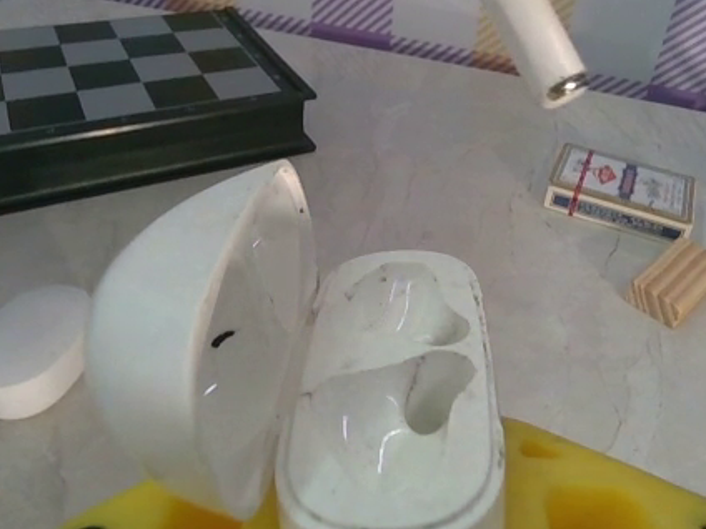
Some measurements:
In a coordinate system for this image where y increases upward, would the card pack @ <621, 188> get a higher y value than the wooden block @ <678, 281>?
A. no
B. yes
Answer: B.
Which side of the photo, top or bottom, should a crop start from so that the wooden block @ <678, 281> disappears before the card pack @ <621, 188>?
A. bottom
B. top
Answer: A.
